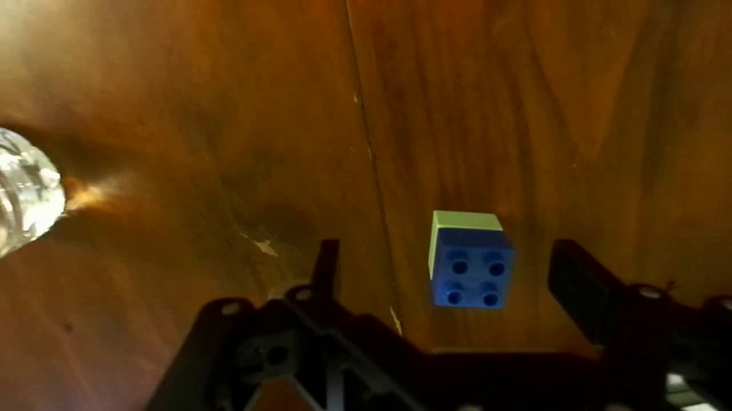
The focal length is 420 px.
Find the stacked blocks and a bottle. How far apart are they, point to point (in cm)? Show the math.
Stacked blocks: at (472, 276), depth ≈ 19.0 cm
Bottle: at (29, 194), depth ≈ 20.3 cm
Gap across the image ≈ 21.5 cm
Depth gap = 20.3 - 19.0 = 1.3 cm
Total distance = √(gap across the image² + depth gap²) = √(21.5² + 1.3²) = 21.5 cm
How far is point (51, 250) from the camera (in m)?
0.243
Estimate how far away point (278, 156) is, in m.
0.212
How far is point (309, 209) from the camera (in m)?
0.223
